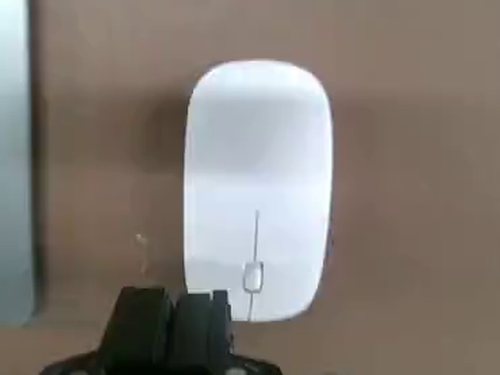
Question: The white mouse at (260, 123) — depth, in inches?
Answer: Close to 8.2 in.

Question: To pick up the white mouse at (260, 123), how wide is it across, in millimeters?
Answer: Around 60 mm, I'd say.

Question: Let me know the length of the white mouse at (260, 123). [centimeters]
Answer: It measures roughly 11.0 cm.

